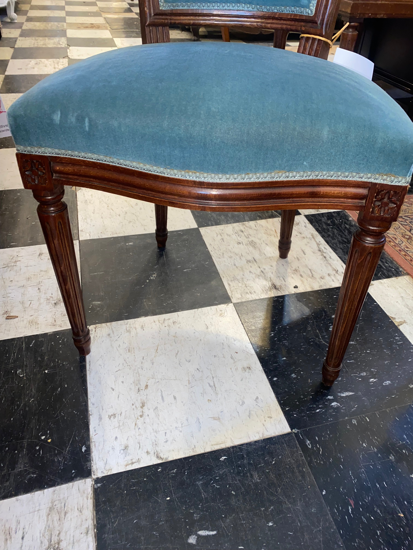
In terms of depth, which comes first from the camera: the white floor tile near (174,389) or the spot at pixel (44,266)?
The white floor tile near (174,389).

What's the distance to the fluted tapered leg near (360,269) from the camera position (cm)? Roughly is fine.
90 centimeters.

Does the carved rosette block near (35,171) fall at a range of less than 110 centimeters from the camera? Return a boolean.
True

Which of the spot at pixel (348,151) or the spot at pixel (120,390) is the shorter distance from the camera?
The spot at pixel (348,151).

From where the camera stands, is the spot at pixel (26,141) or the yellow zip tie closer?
The spot at pixel (26,141).

